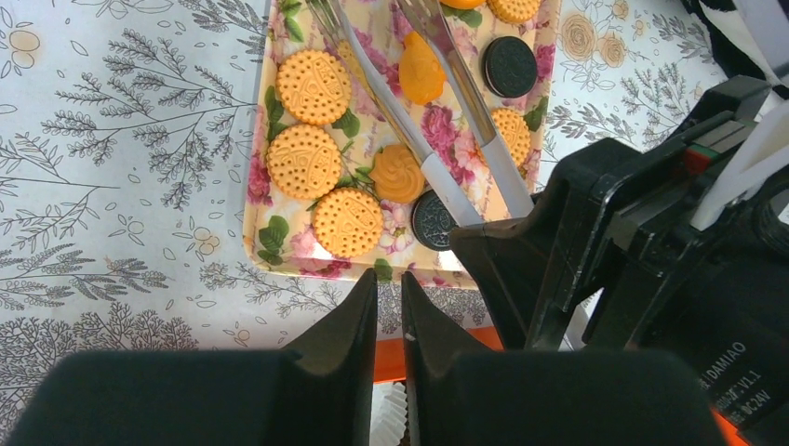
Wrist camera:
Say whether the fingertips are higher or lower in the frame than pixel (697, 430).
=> higher
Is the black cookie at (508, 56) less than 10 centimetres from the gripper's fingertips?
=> no
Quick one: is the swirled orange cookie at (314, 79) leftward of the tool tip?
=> yes
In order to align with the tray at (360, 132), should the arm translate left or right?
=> left
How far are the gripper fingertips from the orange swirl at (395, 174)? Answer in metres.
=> 0.139 metres
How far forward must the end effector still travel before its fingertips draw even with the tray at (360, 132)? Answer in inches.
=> 5.8 inches
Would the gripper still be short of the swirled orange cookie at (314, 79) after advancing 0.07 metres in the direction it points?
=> yes
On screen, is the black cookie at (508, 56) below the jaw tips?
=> no
